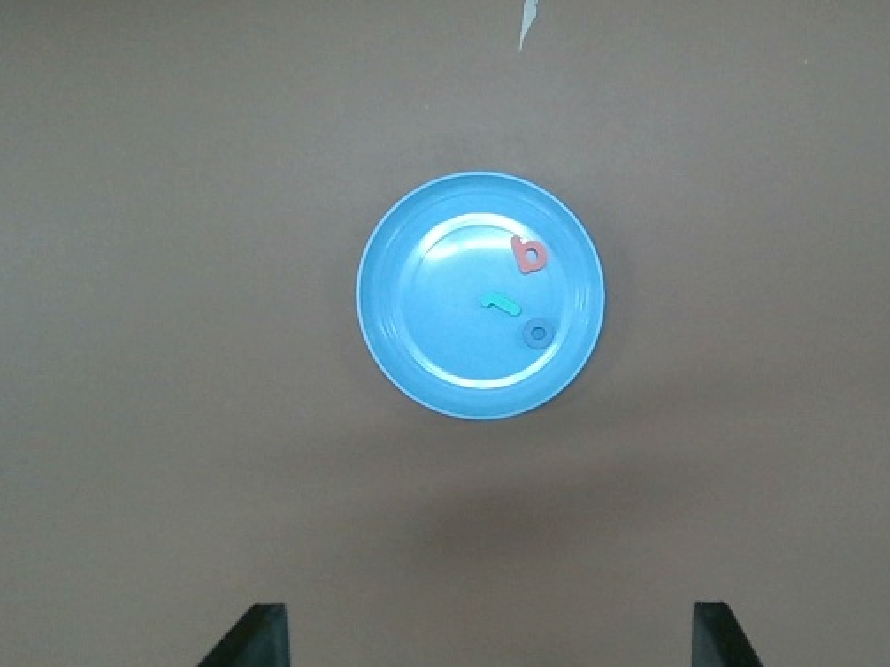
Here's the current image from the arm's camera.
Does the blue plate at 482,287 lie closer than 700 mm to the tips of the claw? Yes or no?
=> Yes
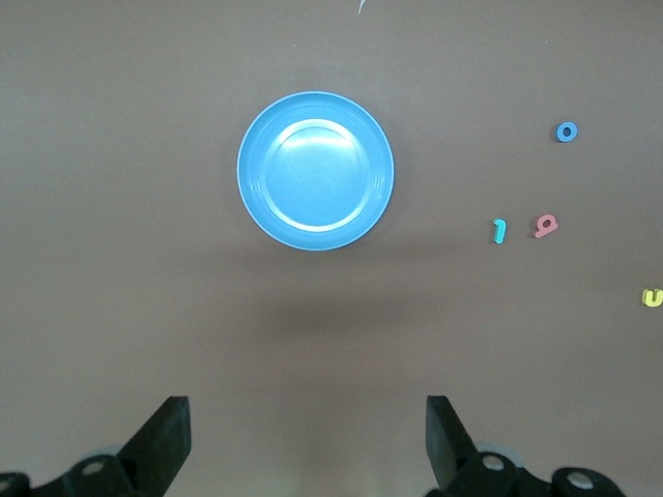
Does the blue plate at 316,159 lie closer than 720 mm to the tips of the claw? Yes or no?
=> Yes
